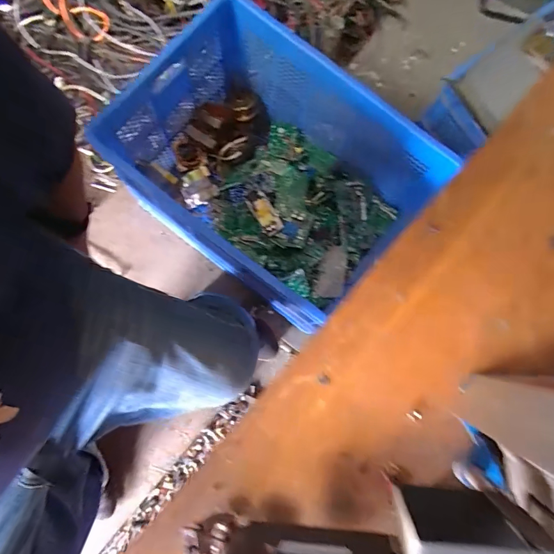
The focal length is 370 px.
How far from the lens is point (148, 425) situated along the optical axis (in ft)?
3.018

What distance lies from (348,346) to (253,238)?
0.585 m

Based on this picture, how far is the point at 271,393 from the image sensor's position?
1.036ft

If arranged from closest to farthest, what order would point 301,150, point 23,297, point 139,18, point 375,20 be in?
point 23,297 → point 301,150 → point 139,18 → point 375,20

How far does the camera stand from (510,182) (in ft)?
1.158

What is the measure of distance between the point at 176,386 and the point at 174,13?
107.8cm

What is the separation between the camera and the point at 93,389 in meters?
0.441

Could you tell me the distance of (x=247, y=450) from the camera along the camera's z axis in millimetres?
306

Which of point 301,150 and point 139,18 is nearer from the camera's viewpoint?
point 301,150

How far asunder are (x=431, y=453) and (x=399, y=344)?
0.296 ft

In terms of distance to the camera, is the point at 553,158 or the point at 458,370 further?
the point at 553,158

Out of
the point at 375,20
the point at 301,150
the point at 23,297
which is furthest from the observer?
the point at 375,20

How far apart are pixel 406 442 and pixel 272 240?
2.059 ft

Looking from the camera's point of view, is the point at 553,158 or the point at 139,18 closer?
the point at 553,158

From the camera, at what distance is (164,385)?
480mm

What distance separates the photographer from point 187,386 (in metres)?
0.496

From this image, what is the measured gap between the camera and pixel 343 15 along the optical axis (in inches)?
44.84

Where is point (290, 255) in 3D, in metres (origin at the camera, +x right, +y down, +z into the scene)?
(0.032, -0.053, 0.916)

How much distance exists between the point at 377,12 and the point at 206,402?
4.176 ft

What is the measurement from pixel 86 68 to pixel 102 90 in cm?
6.9

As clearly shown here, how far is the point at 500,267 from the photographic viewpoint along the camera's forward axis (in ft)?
1.115

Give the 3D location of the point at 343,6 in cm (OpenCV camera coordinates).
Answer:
(20.3, -82.8, 113.9)

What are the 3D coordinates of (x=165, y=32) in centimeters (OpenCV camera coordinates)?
(-31.5, -69.0, 104.8)
